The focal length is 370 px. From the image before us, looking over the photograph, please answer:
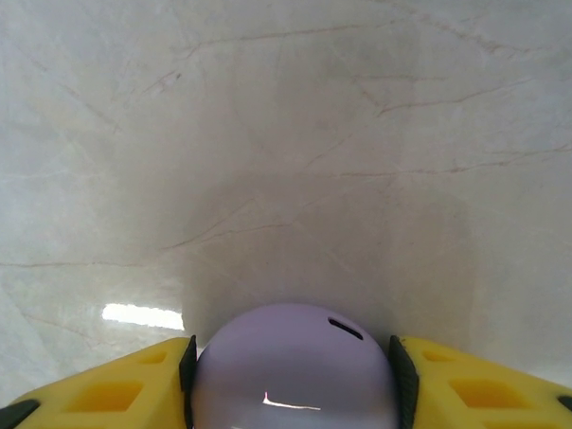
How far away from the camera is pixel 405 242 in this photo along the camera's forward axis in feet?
0.27

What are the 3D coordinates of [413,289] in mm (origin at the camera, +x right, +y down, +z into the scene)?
(30, 18, 87)

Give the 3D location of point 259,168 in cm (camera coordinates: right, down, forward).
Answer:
(-0.6, -1.0, 8.2)

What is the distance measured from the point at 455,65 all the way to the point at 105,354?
0.11m

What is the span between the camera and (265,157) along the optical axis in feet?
0.27

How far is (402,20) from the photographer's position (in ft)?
0.23

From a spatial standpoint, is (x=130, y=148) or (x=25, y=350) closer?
(x=130, y=148)

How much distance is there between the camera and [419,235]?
8.2 centimetres

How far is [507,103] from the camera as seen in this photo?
0.07m

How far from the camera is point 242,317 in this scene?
8.6 centimetres

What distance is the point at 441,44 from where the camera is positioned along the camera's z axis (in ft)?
0.23

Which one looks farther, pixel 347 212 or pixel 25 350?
pixel 25 350

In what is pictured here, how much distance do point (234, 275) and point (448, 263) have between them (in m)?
0.05

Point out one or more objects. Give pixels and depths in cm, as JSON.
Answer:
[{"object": "lilac charging case", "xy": [291, 373], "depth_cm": 7.5}]

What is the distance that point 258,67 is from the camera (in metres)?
0.07

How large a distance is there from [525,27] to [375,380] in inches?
2.87

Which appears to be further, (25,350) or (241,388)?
(25,350)

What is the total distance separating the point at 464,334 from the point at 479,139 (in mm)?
47
